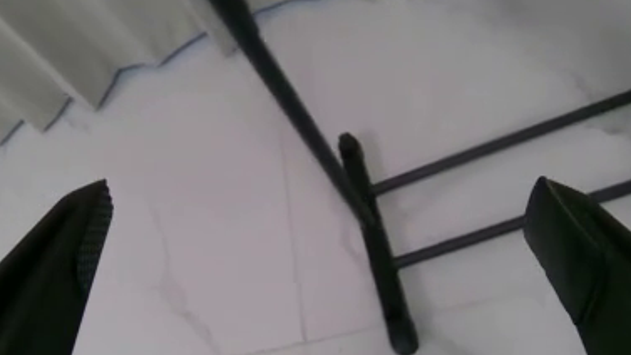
Q: Which is closer to the camera if you compare the spot at pixel 19,44 and the spot at pixel 397,352?
A: the spot at pixel 397,352
Q: With the spot at pixel 76,240 as zero, what's the depth of the spot at pixel 578,12?
A: 82.9 cm
Q: What's the distance between the spot at pixel 275,240 and the spot at pixel 76,240?
A: 79.6 cm
Q: how far away is the spot at pixel 201,258 from the camera in this shot
A: 100.6 cm
